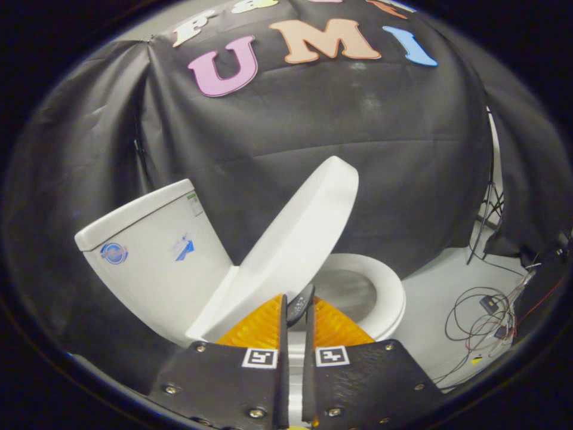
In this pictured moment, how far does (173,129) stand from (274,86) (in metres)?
0.423

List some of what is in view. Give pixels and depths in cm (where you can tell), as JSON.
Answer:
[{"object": "floor", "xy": [434, 299], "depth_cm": 52.0}, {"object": "toilet lid", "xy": [297, 239]}, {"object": "tank", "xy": [154, 257], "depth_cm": 32.9}, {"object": "seat", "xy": [387, 286]}]

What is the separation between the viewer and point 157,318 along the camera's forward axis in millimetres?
282

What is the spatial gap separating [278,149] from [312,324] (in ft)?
1.964

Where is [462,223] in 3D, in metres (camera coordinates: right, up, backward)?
(0.767, -0.033, -0.599)

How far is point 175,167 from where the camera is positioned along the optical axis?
2.164 feet

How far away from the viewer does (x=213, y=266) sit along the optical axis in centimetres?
51.3

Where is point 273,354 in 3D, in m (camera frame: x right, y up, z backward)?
(-0.007, -0.069, -0.064)

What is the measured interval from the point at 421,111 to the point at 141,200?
84.8 cm

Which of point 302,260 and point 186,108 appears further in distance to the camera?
point 186,108

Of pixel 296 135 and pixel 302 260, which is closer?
pixel 302 260

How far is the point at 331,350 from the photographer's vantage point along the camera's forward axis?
64 millimetres

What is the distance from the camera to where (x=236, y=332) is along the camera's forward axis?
0.289 ft

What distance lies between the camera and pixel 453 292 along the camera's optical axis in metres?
0.504

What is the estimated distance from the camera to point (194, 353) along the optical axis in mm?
58

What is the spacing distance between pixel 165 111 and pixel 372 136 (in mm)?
804

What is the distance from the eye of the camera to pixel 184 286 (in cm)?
38.3

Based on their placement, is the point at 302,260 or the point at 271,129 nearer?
the point at 302,260
